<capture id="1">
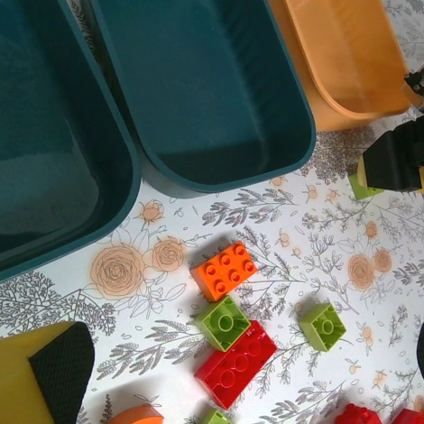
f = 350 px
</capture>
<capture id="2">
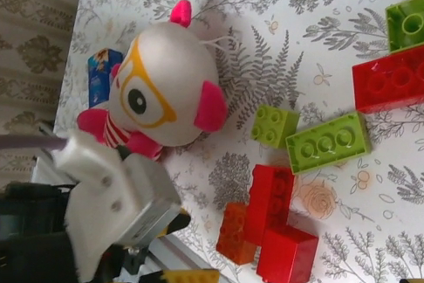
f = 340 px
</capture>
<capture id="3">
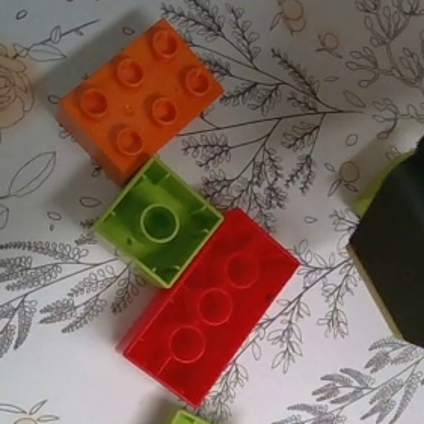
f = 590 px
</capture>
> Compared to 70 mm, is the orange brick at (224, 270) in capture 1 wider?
no
